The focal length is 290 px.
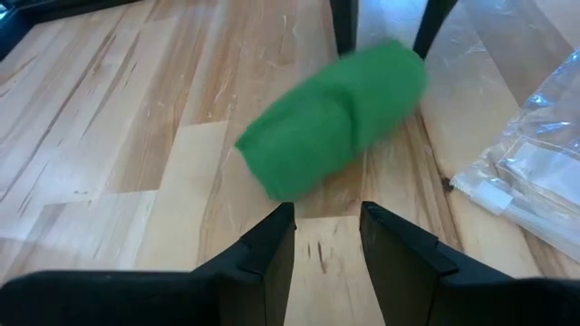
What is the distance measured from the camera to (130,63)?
0.283 m

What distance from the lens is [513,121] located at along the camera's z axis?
0.162 metres

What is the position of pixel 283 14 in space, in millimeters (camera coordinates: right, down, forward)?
(-9, -140, 271)

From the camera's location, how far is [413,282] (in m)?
0.065

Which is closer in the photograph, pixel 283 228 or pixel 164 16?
pixel 283 228

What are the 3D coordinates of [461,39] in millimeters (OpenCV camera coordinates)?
(122, -91, 209)

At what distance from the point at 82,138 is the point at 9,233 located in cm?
8.1

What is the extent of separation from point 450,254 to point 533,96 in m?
0.158

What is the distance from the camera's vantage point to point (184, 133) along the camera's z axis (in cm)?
21.2

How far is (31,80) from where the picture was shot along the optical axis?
12.03 inches

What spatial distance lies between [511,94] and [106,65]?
1.126ft

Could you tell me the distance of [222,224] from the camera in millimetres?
163

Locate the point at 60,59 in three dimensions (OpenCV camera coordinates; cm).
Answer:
(-25.6, -11.8, 31.9)

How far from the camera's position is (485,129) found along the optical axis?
0.164 meters

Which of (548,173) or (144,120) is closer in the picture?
(548,173)

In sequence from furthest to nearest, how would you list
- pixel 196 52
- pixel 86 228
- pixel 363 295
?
1. pixel 196 52
2. pixel 86 228
3. pixel 363 295

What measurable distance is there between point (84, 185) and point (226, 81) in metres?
0.127

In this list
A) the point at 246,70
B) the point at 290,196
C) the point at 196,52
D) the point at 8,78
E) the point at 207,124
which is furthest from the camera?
the point at 8,78

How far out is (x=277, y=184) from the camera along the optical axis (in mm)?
146

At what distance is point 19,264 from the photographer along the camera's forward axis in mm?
173

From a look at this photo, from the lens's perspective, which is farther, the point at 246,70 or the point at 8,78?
the point at 8,78

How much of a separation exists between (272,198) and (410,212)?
0.073 meters

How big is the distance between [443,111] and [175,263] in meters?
0.177
